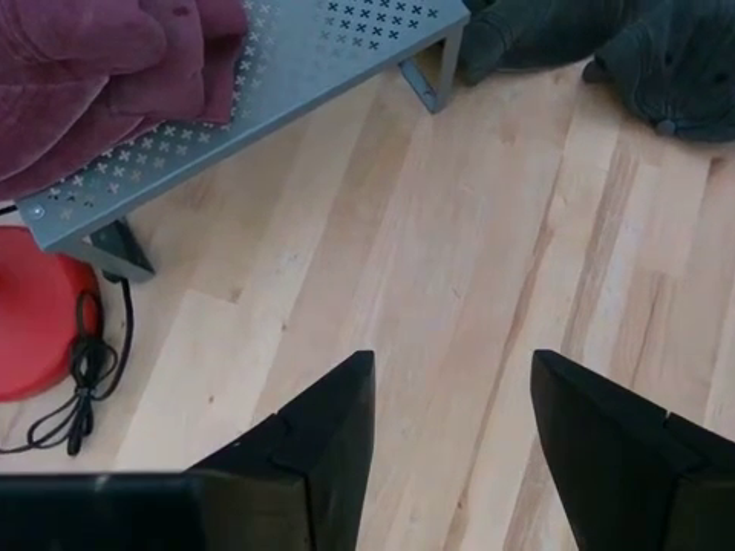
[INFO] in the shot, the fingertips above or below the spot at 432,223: below
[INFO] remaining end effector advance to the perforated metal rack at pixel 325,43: 27.6 cm
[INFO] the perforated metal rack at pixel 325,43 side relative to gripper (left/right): left
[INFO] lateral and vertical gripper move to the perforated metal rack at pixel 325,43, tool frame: left by 6.6 cm and up by 9.3 cm
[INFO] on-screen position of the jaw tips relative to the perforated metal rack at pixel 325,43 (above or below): below
